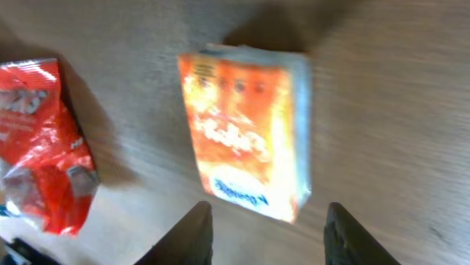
I need to move sideways to line up with the packet at (45, 174), and the move is 18.3 cm to the left.
For the fingertips to be even with the packet at (45, 174), the arm must advance 13.9 cm.
